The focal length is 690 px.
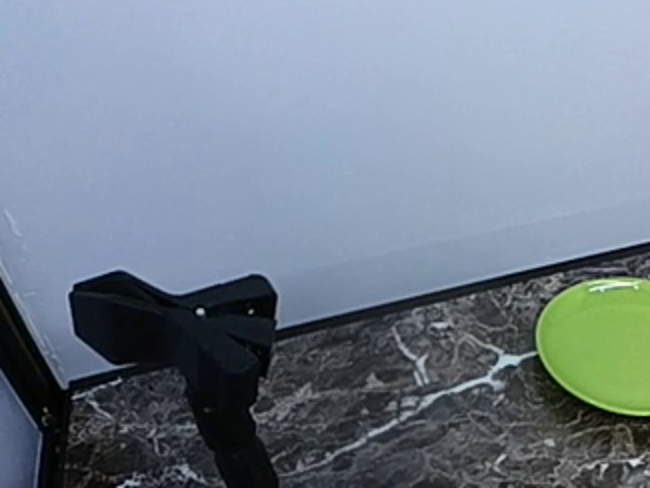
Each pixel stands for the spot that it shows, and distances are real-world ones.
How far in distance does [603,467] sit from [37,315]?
463mm

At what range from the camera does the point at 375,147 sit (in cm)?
52.9

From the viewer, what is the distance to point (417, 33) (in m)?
0.484

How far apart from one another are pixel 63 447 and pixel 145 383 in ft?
0.287

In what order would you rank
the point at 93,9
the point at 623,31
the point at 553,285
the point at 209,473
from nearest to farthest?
the point at 93,9 < the point at 209,473 < the point at 623,31 < the point at 553,285

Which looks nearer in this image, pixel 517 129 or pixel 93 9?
pixel 93 9

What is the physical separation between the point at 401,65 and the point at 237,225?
0.177 metres

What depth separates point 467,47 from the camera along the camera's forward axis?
19.51 inches

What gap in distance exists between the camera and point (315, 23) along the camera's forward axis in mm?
469

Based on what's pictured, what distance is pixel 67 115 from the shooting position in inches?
18.53

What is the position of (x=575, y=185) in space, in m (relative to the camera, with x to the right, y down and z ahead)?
(0.218, -0.055, 0.576)

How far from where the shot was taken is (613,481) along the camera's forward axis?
40.0cm

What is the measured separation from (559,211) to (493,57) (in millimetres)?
164

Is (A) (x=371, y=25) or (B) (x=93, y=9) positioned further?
(A) (x=371, y=25)

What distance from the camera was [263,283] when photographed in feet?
0.871

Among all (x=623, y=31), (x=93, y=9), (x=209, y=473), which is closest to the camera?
(x=93, y=9)

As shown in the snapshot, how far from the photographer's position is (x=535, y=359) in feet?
1.646

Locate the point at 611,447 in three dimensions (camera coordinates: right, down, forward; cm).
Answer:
(19.4, 13.6, 42.3)

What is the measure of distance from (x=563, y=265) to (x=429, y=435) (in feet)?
0.778

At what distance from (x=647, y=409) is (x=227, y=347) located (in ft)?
1.076

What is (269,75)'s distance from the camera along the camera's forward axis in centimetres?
48.4

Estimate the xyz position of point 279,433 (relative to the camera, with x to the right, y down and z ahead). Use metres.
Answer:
(-0.035, 0.136, 0.485)

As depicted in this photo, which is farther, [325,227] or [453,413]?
[325,227]
